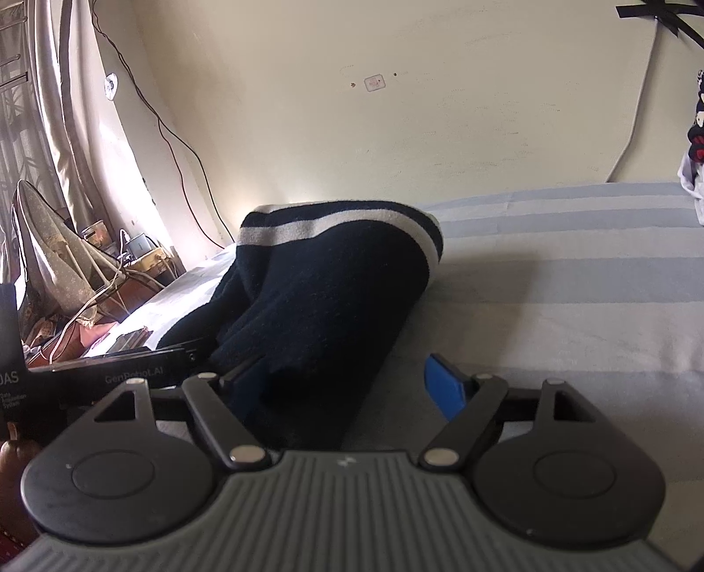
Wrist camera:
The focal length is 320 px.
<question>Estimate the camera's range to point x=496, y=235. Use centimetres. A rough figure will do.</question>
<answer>about 32 centimetres</answer>
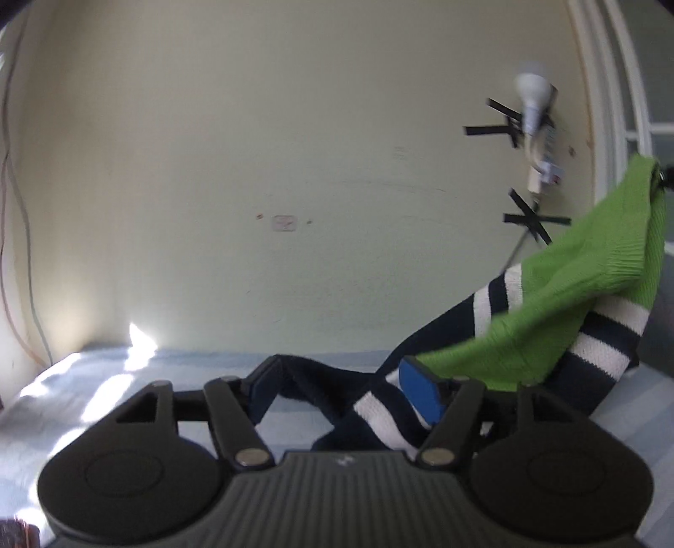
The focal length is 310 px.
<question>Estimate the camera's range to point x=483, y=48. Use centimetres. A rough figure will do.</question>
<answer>about 47 centimetres</answer>
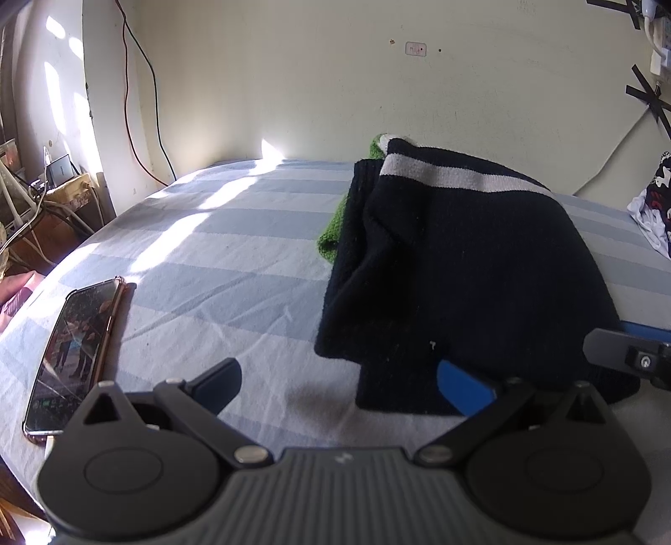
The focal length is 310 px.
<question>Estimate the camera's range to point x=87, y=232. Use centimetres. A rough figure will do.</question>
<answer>about 47 centimetres</answer>
